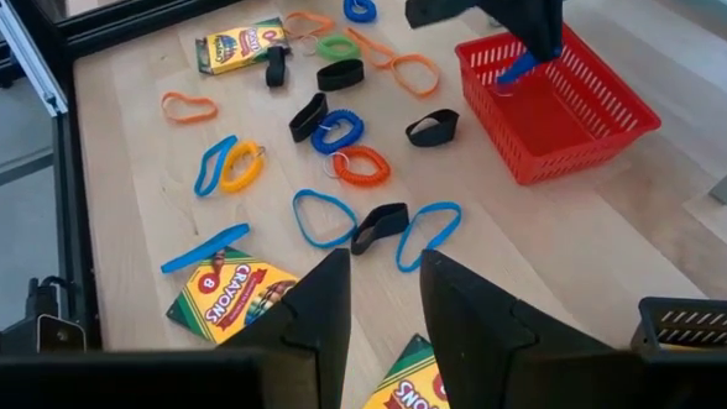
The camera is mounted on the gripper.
I'd like the distance from the camera to the spot at pixel (x=137, y=120). Answer in a sentence. Along the camera's viewing axis, the spot at pixel (x=137, y=120) is 45.1 centimeters out.
How far is the spot at pixel (x=74, y=335) from the spot at pixel (x=250, y=331)? Reply in plain English. Straight-line distance, the spot at pixel (x=74, y=335) to the spot at pixel (x=250, y=331): 31.4 centimeters.
Quick one: depth of the spot at pixel (x=711, y=292)? Answer in a sentence. Looking through the camera, the spot at pixel (x=711, y=292) is about 30.0 centimeters away.
